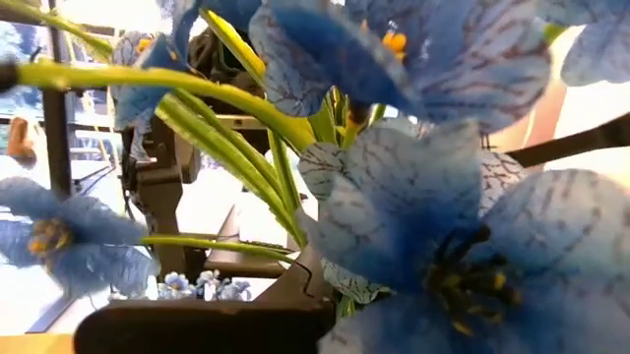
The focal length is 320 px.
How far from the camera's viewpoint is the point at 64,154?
0.805 m

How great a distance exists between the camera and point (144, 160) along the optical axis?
1.630 ft

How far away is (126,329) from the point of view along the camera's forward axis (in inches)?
1.39

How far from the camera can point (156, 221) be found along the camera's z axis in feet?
1.647

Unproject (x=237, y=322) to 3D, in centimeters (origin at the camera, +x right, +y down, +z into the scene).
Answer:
(-0.9, 1.5, 3.5)

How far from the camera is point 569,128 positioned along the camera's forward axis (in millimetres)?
2822

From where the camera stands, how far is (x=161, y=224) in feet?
1.663

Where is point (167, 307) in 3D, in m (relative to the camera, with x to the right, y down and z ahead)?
(-0.017, 0.014, 0.035)

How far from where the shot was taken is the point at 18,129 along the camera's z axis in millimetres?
2073

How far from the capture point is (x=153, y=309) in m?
0.035

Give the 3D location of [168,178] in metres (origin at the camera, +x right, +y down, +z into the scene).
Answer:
(-0.243, -0.003, 0.516)

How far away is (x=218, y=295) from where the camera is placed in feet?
2.068
